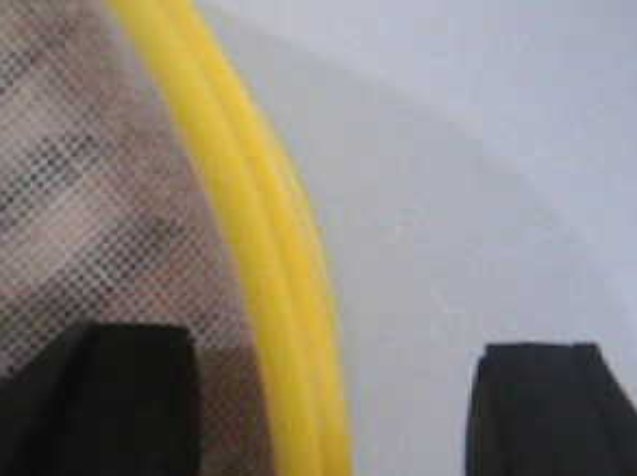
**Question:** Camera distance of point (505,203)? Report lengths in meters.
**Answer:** 0.230 meters or so.

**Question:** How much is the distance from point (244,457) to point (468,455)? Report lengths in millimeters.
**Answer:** Somewhere around 33 millimeters.

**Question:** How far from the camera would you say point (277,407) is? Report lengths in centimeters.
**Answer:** About 11.2 centimeters from the camera.

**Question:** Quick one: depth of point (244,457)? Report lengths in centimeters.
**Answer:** The camera is 13.3 centimeters from point (244,457).

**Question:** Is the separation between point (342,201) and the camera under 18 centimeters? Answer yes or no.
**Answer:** No.

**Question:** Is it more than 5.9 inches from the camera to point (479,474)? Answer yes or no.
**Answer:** No.

